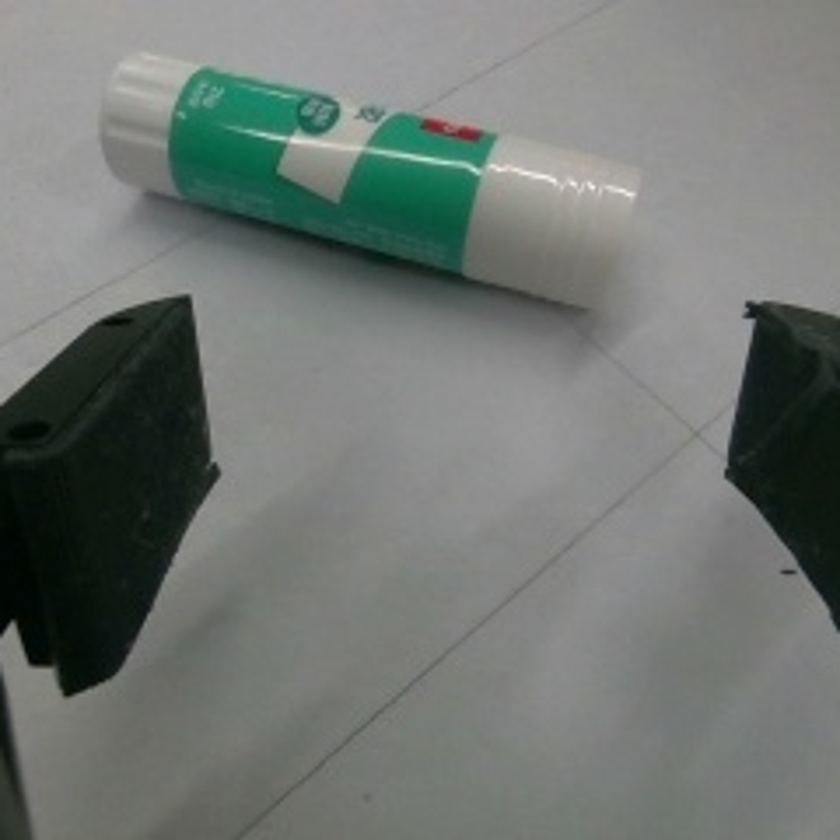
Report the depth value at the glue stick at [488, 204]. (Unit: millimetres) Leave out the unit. 128
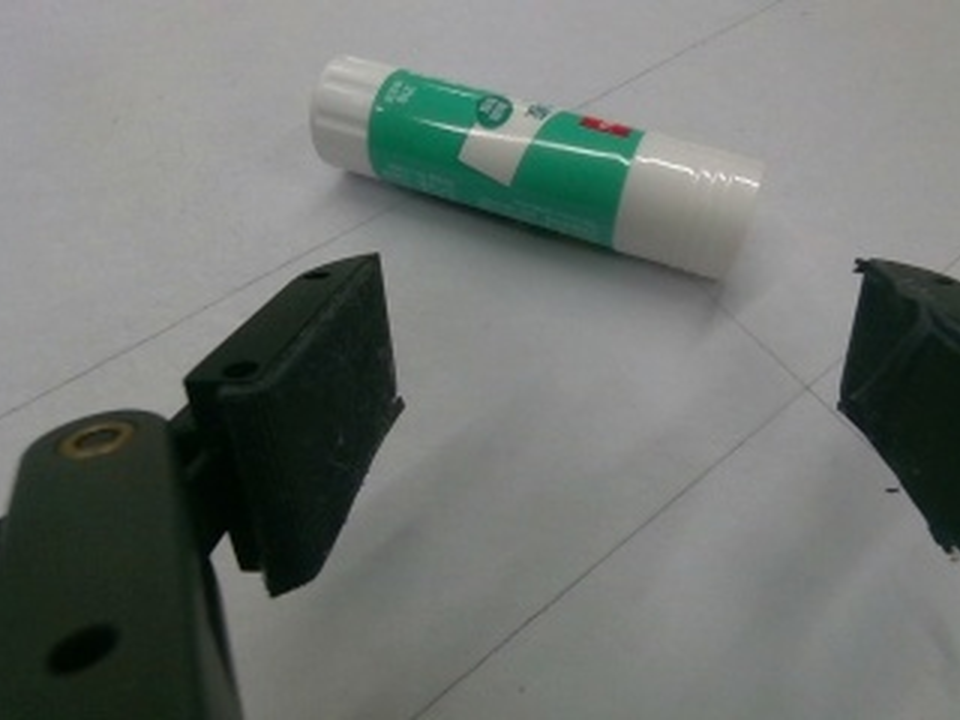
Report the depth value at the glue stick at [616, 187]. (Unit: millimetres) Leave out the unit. 130
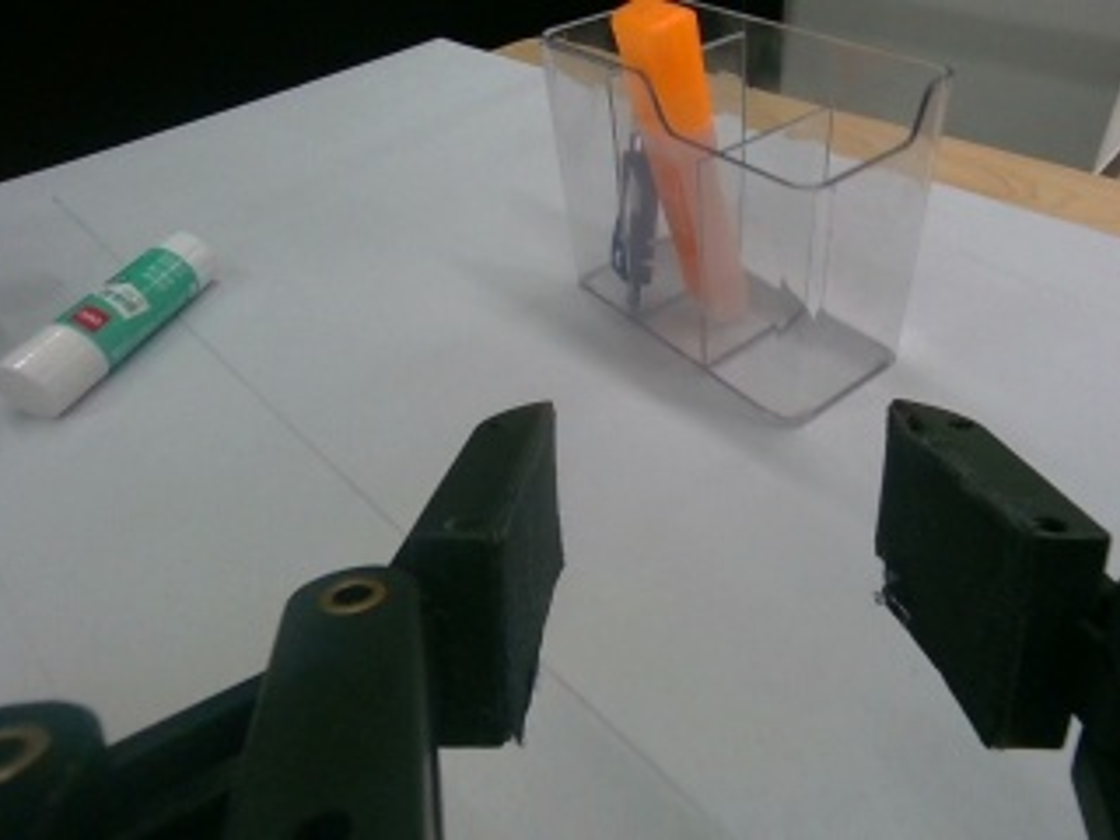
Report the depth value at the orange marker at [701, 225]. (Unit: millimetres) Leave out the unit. 233
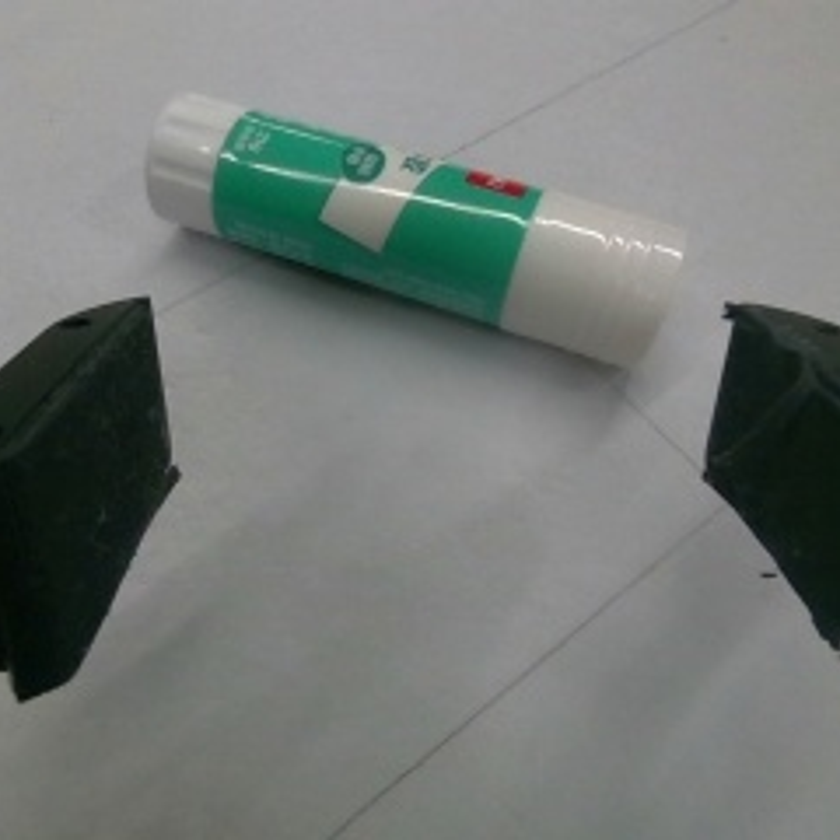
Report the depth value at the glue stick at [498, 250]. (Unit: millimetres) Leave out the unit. 128
